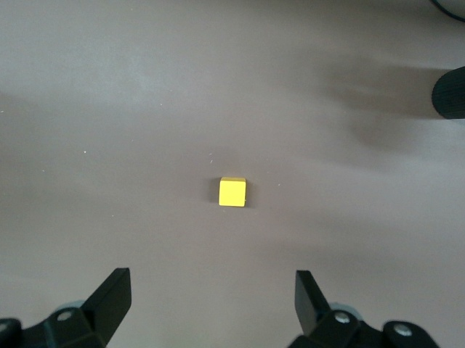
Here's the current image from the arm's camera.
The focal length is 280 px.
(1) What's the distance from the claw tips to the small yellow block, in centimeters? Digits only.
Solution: 38.6
